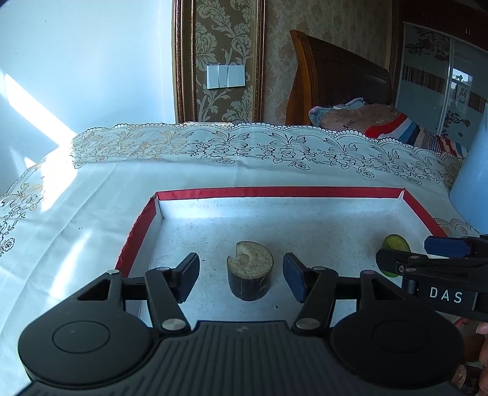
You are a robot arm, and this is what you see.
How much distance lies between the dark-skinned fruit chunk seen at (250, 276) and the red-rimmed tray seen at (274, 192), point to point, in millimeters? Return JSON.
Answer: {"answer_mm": 114}
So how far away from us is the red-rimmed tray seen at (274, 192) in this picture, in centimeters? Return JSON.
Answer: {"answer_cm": 24}
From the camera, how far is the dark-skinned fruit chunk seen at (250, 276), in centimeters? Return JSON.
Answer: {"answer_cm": 15}
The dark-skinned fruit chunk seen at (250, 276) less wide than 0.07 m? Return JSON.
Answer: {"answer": true}
